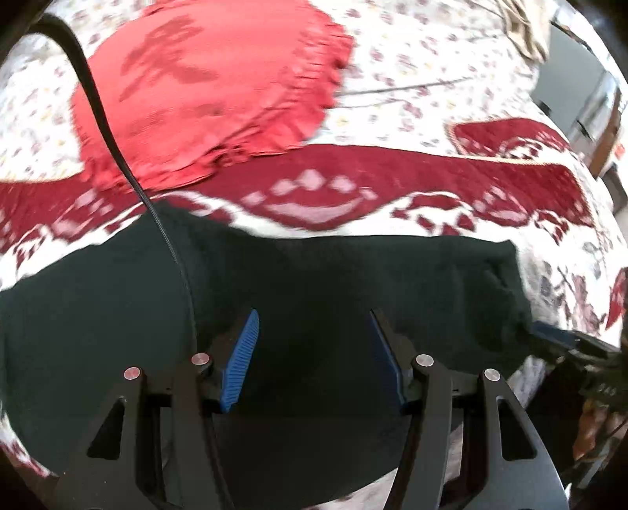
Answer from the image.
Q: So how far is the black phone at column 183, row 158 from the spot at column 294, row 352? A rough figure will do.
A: black phone not visible
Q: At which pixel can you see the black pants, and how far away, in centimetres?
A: column 314, row 283, 15 cm
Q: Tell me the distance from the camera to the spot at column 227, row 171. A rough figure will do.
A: 22 cm
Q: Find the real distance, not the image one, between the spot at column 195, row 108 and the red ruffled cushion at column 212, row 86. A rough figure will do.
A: 3 cm
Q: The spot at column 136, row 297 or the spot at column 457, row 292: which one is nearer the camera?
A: the spot at column 136, row 297
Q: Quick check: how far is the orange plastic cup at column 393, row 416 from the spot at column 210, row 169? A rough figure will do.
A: no orange plastic cup in view
